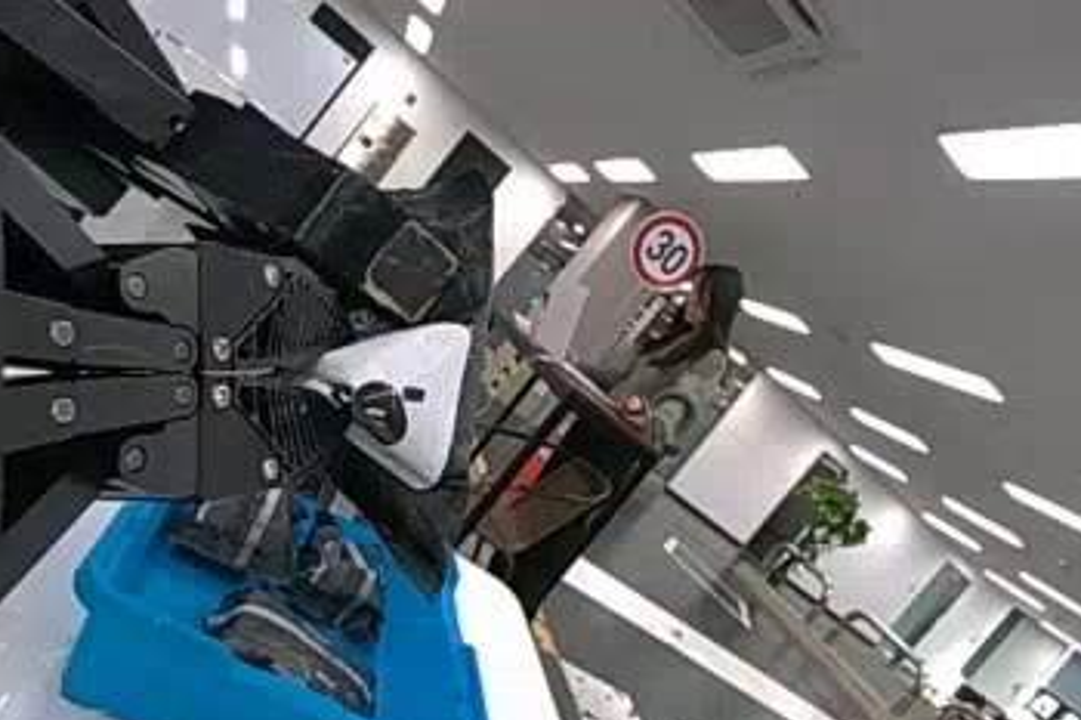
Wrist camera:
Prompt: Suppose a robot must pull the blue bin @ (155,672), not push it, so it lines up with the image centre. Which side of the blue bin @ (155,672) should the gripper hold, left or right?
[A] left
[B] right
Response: B

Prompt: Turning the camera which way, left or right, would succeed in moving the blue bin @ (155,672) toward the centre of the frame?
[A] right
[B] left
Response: B

